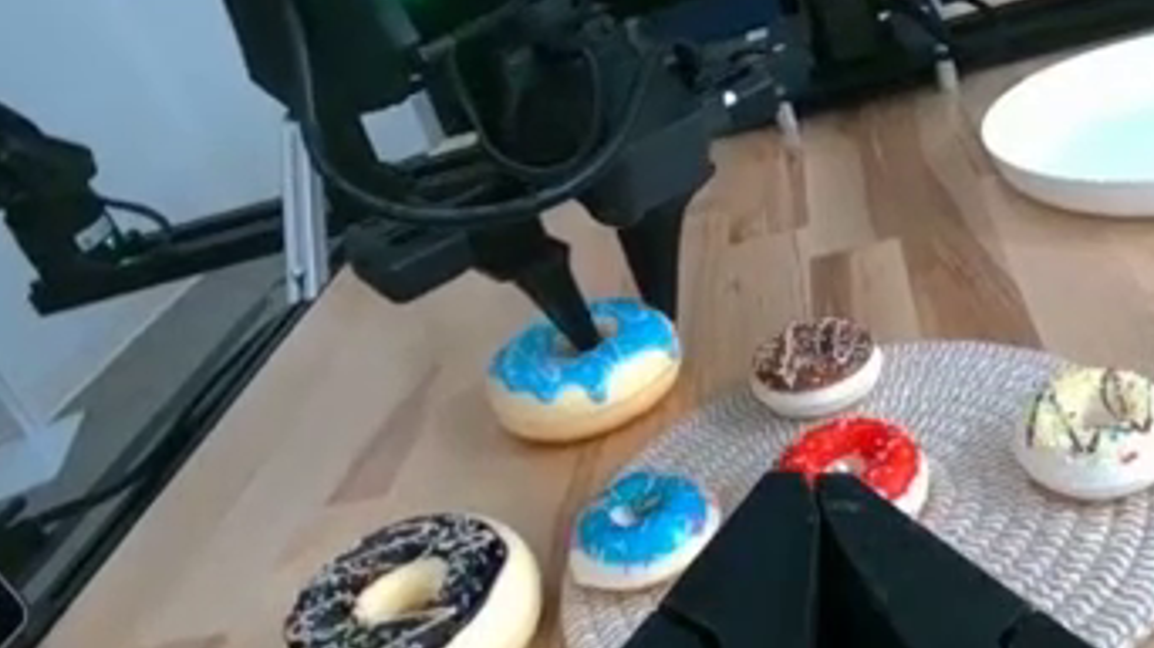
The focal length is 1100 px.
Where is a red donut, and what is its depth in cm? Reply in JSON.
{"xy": [858, 443], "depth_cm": 33.8}
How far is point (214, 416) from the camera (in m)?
0.58
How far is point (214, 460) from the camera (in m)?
0.53
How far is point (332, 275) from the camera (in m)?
0.72
